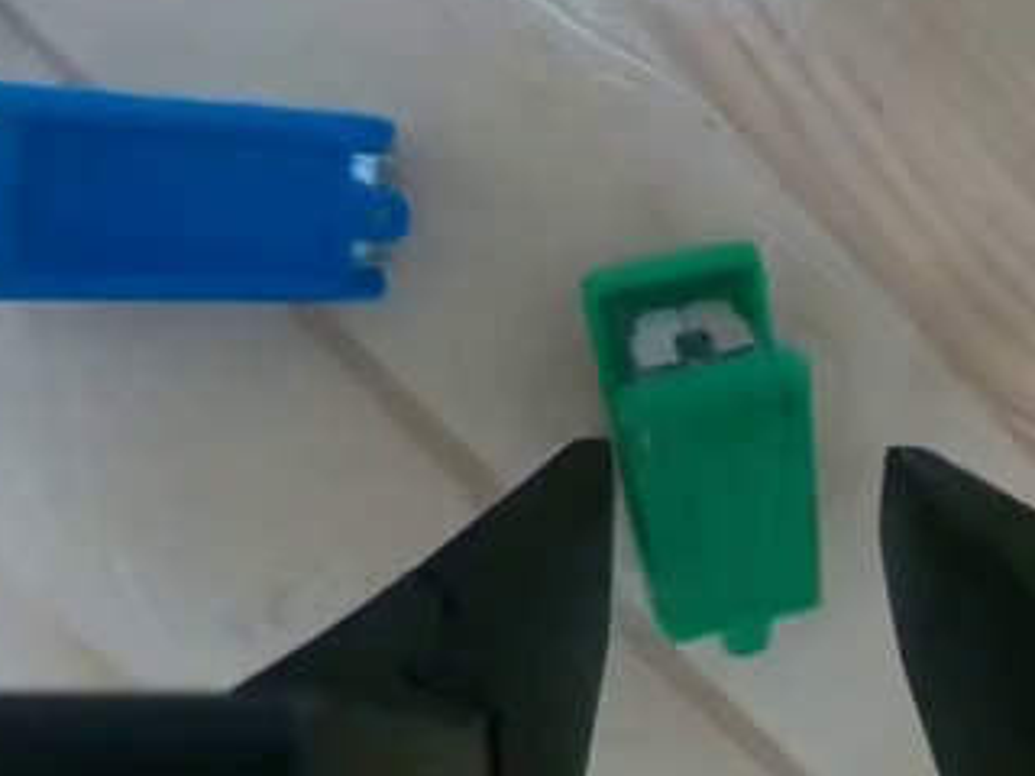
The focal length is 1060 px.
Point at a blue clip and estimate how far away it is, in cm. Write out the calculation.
Pixel: (79, 192)
Edge pixels: (151, 297), (153, 97)
Apparent span = √((153 - 151)² + (297 - 97)²) = 200 px
Physical span ≈ 1.6 cm
Depth = focal length × physical span / apparent span = 1060 × 1.6 / 200 = 8.5 cm
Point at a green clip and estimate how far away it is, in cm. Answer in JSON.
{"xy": [703, 383], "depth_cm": 9.7}
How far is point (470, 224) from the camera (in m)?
0.11
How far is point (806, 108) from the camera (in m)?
0.11
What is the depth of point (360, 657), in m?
0.06
